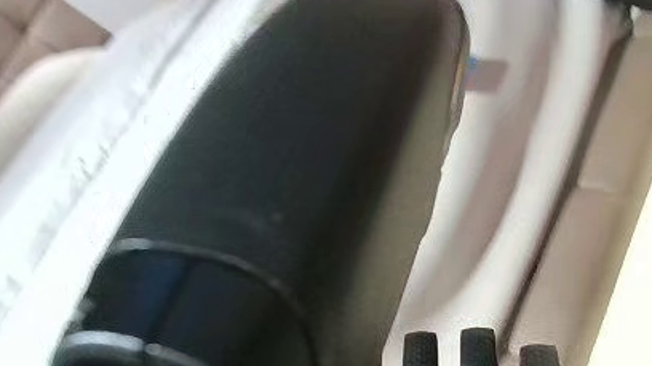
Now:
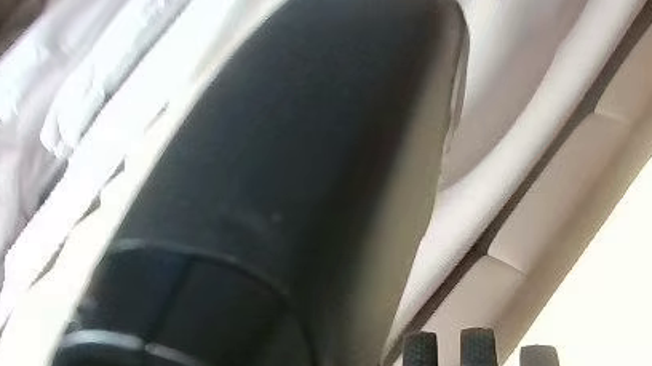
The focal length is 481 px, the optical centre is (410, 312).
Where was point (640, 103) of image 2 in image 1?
[623, 168]
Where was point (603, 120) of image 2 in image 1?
[591, 191]
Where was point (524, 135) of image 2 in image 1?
[519, 223]
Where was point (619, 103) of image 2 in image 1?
[602, 172]
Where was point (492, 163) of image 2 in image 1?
[495, 259]
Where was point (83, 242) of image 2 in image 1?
out of view
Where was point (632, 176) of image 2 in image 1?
[633, 240]
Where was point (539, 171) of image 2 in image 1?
[541, 255]
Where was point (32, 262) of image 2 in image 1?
out of view
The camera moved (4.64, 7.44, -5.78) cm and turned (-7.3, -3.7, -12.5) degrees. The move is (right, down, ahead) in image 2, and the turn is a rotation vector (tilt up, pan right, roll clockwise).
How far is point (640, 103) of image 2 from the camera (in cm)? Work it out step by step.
In image 1: (623, 168)
Lens distortion: small
Without the rotation = (623, 168) rotated by (7.3, 3.7, 12.5) degrees = (707, 151)
Parallax in x = 707 - 640 = 67 px
Pixels from centre = 707 - 410 = 297 px
Depth = (focal length * move right - pixels from centre * move ahead) / parallax = (481 * 4.64 - 297 * (-5.78)) / 67 = (2231.84 - (-1716.66)) / 67 = 3948.5 / 67 = 58.9 cm
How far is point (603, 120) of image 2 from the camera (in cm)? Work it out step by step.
In image 1: (591, 191)
Lens distortion: small
Without the rotation = (591, 191) rotated by (7.3, 3.7, 12.5) degrees = (665, 168)
Parallax in x = 665 - 603 = 62 px
Pixels from centre = 665 - 410 = 255 px
Depth = (focal length * move right - pixels from centre * move ahead) / parallax = (481 * 4.64 - 255 * (-5.78)) / 62 = (2231.84 - (-1473.9)) / 62 = 3705.74 / 62 = 59.8 cm
